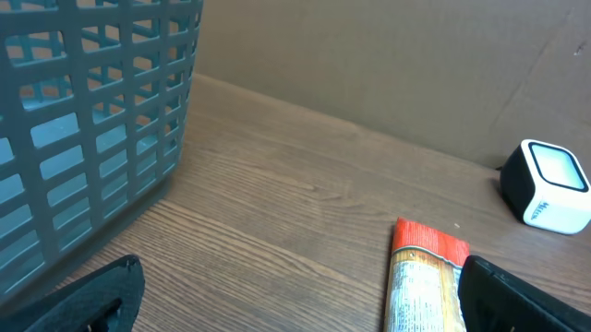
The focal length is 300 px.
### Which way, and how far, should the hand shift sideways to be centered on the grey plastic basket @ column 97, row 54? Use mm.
left by 113

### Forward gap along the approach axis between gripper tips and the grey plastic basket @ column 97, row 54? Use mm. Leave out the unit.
110

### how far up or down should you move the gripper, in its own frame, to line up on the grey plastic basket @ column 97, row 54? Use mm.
up by 55

